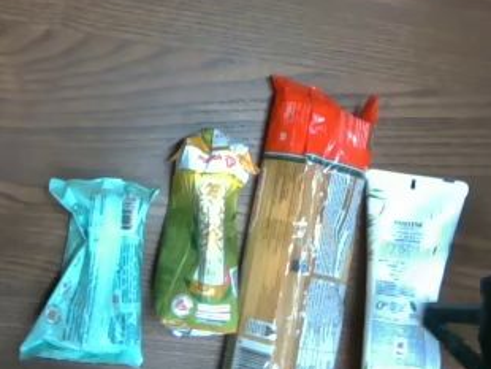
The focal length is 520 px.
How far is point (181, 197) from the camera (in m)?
0.37
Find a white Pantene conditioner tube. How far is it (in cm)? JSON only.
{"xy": [414, 203], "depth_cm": 39.1}
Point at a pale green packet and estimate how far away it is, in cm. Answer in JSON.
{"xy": [86, 330], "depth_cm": 33.9}
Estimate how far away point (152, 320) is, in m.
0.38
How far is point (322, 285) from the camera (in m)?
0.36
